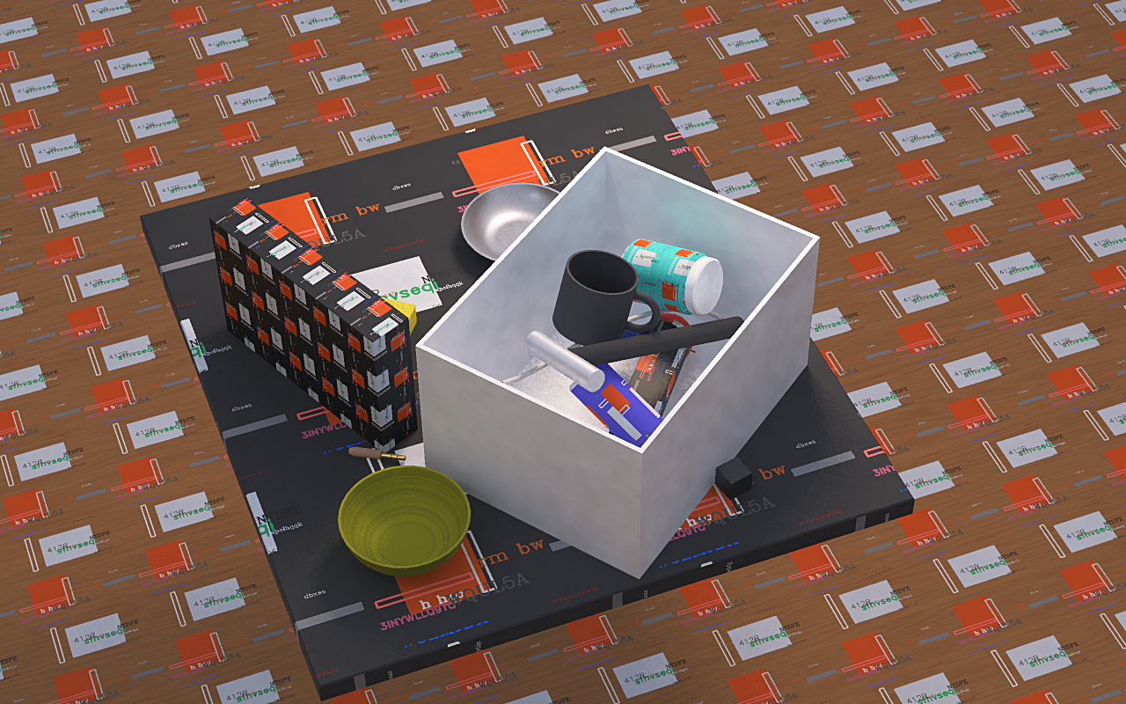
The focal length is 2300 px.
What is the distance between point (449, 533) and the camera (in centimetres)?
267.0

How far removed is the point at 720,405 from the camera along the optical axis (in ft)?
8.667

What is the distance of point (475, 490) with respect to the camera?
106.91 inches

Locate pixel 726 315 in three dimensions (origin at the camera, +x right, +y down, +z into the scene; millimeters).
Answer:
(205, -46, 2887)

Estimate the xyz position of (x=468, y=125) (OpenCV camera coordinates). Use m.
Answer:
(-0.186, -0.445, 4.512)

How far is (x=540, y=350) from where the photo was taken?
2.600 meters

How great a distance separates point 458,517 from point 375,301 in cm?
27.0

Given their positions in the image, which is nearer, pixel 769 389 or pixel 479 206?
pixel 769 389

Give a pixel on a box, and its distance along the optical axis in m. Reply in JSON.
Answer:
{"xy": [316, 324], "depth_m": 2.715}

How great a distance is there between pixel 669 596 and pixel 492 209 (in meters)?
0.922

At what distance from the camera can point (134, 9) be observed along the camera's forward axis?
4775 mm

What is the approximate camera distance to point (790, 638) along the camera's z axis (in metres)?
3.651

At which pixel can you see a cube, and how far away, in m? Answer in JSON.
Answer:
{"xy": [734, 478], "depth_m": 2.701}

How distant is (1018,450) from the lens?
3919 mm

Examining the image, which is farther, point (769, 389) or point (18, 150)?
point (18, 150)

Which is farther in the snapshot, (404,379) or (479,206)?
(479,206)

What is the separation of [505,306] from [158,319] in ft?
5.099

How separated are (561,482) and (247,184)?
6.408ft

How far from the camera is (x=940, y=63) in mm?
4628
